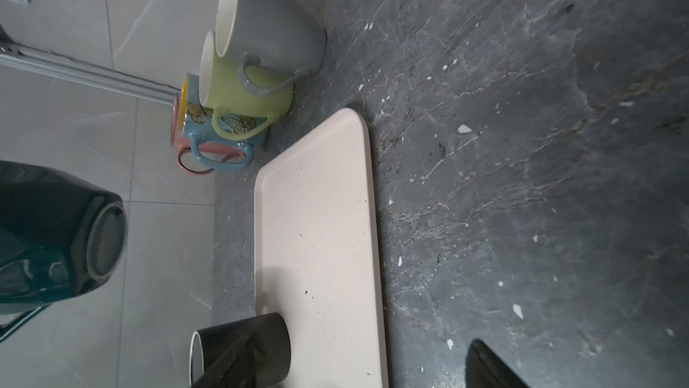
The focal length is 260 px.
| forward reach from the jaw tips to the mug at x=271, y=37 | 239 mm |
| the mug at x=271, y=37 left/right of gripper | left |
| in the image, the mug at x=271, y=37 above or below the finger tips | above |
